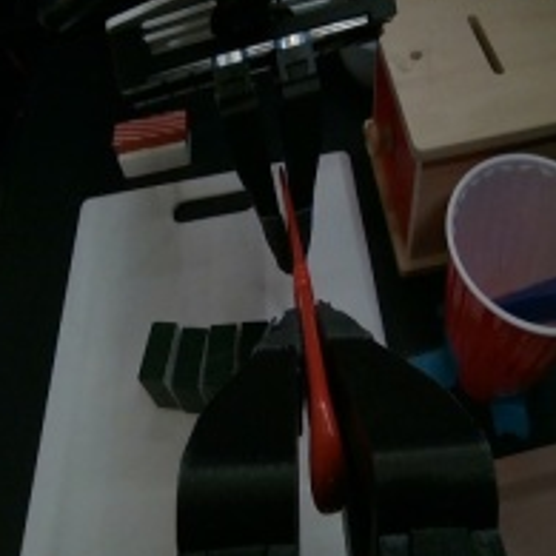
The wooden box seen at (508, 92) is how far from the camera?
0.320 meters
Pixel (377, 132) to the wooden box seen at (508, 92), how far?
0.116 meters
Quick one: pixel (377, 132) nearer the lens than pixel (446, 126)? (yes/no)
no
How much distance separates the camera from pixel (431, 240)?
0.373 meters
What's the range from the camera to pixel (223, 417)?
0.083 meters
